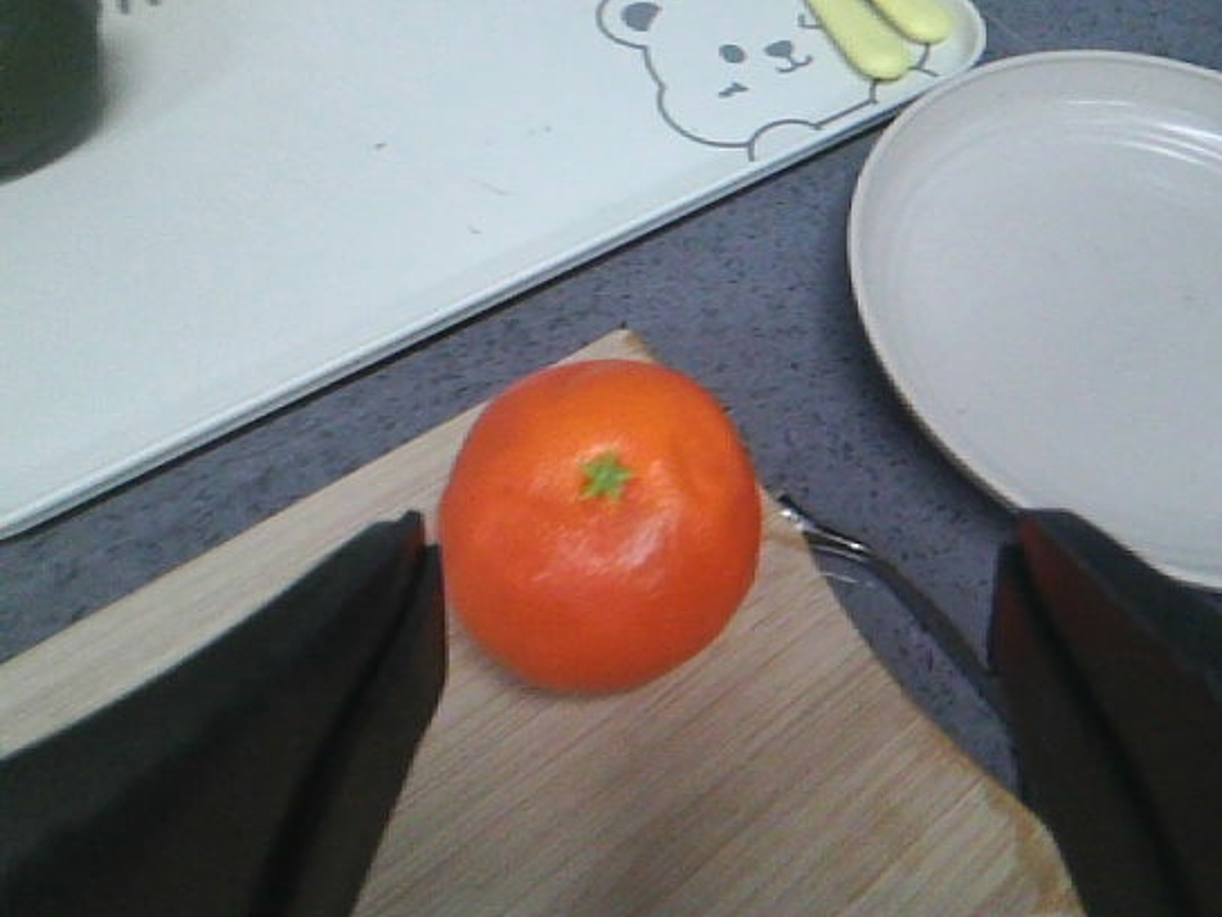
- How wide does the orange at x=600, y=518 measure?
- 2.7 inches
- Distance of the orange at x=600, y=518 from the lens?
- 8.7 inches
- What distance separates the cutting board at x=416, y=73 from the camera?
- 14.9 inches
